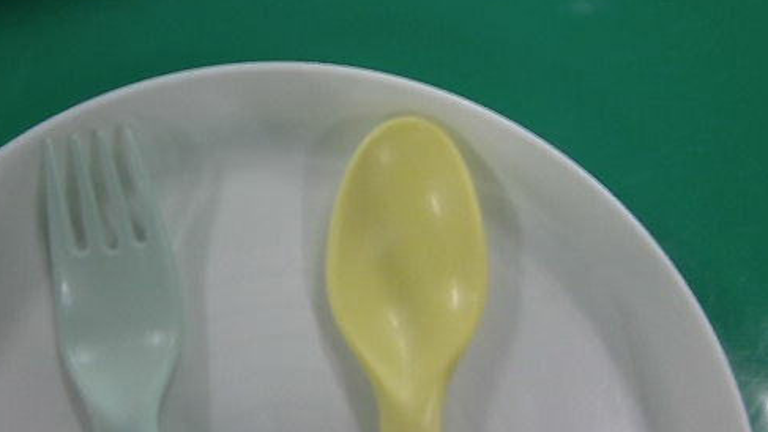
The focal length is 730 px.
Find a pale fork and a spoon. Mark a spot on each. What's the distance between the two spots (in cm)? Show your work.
Pale fork: at (117, 297), depth ≈ 15.0 cm
Spoon: at (406, 249), depth ≈ 15.1 cm
Gap in the image plane ≈ 6.0 cm
Depth gap = 15.1 - 15.0 = 0.1 cm
Straight-line distance = √(gap in the image plane² + depth gap²) = √(6.0² + 0.1²) = 6.0 cm
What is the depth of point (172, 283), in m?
0.153
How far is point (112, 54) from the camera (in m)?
0.167
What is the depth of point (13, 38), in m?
0.167
